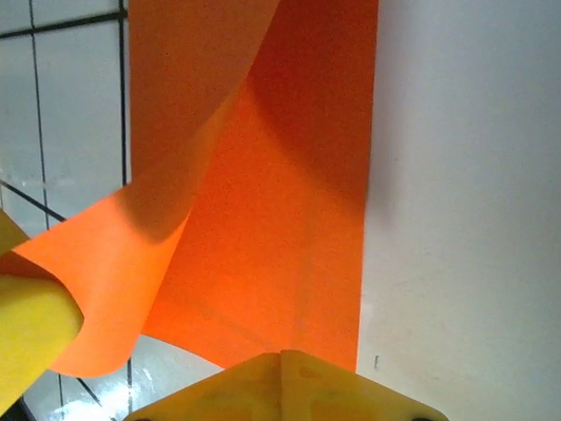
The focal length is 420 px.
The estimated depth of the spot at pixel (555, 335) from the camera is three inches.
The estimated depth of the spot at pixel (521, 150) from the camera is three inches.
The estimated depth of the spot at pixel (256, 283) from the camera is five inches.
